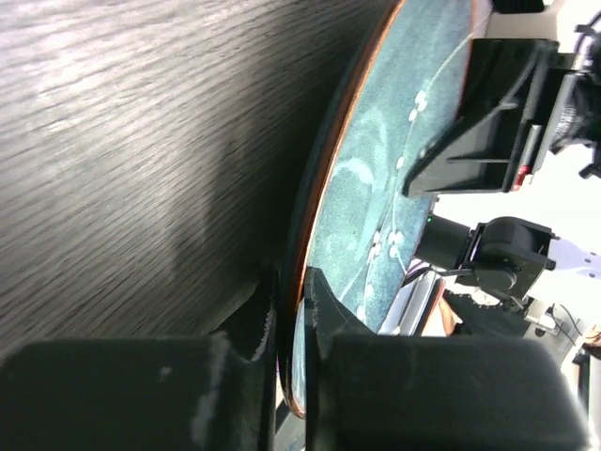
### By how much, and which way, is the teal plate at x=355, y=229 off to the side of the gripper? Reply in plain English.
It comes to 1.2 inches right.

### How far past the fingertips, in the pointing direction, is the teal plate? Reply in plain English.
About 1.5 inches, forward only.

